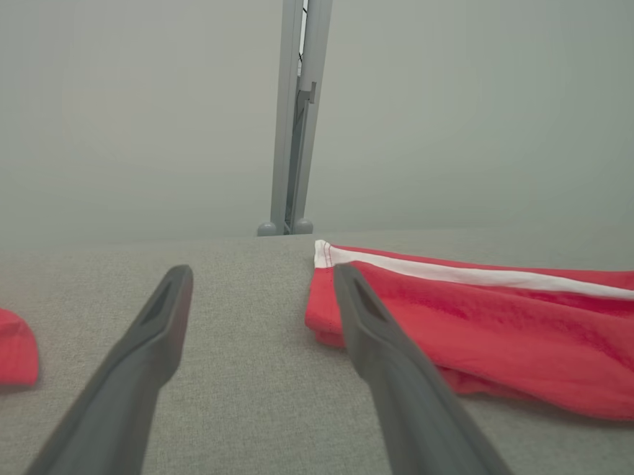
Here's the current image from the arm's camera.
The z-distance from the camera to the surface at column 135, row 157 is 58cm.
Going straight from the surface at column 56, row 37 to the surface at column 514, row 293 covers 65cm.
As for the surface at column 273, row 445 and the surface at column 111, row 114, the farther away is the surface at column 111, row 114.
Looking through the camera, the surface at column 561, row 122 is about 77cm away.
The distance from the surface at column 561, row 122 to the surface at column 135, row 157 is 83cm.
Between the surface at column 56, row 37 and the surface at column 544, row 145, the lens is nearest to the surface at column 56, row 37.
